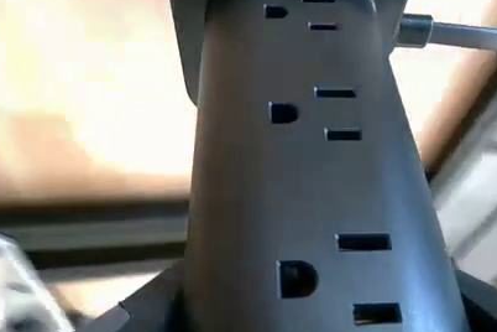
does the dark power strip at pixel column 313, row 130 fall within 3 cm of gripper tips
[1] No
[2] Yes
1
